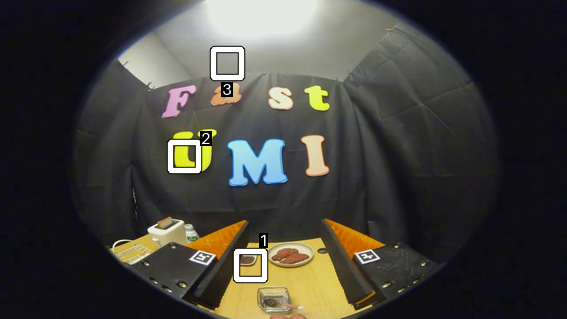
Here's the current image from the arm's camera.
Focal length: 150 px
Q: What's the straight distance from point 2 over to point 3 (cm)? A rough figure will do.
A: 122 cm
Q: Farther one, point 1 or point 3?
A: point 3
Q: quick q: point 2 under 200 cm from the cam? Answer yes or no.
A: yes
